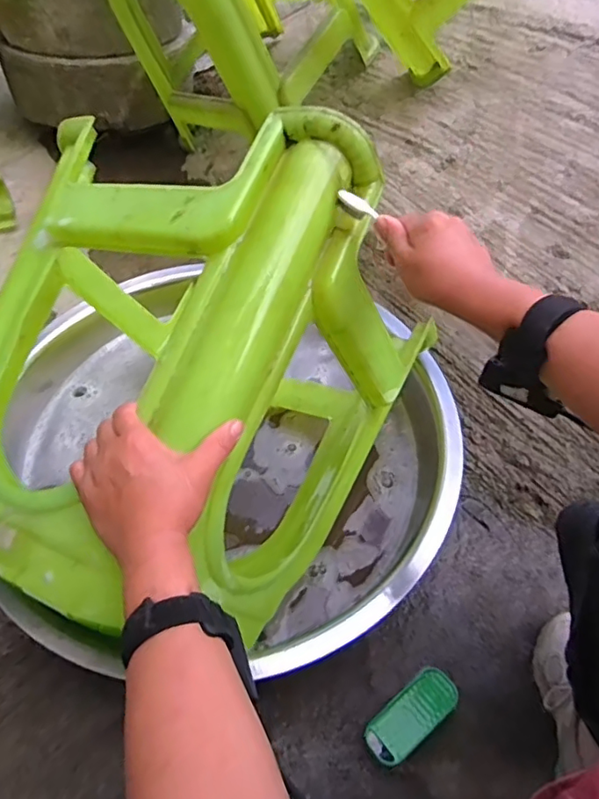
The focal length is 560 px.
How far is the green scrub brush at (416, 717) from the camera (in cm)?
66.5
